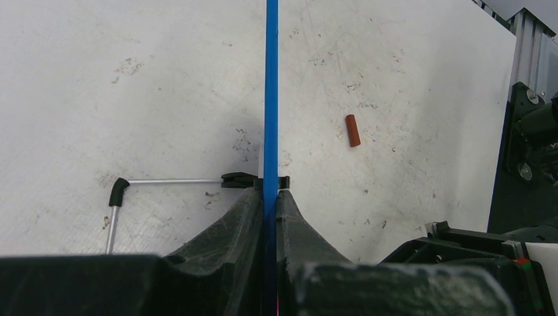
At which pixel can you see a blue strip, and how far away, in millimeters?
(270,84), 149 millimeters

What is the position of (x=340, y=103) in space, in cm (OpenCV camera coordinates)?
(7.9, -7.0, 43.8)

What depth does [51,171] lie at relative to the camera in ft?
0.96

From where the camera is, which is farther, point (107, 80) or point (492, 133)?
point (492, 133)

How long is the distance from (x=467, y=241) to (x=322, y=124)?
0.21 metres

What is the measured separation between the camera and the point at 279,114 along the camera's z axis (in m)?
0.40

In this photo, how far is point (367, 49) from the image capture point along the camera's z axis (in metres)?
0.49

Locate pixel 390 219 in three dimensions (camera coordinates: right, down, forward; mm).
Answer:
(136, 75, 411)

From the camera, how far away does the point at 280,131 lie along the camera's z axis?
392 millimetres

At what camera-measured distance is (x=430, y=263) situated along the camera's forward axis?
0.856 feet

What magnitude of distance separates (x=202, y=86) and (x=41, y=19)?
0.544 feet

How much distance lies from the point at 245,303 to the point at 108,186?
275 mm

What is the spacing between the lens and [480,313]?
30mm

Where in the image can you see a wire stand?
(162,181)

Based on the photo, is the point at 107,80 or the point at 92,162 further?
the point at 107,80

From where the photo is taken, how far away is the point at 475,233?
24.8 cm

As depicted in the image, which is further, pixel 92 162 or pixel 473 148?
pixel 473 148

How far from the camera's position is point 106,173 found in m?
0.31
